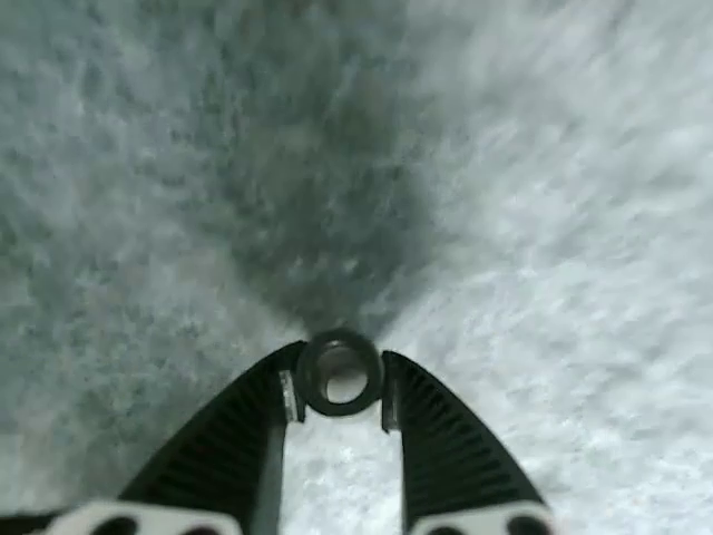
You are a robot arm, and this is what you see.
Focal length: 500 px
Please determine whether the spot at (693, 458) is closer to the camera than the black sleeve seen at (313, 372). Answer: no
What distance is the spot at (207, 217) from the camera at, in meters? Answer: 0.124
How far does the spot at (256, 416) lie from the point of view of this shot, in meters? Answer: 0.097
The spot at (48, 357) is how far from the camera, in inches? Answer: 5.2
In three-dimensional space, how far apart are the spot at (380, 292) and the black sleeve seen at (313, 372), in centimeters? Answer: 3.4
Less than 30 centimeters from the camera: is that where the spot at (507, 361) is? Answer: yes
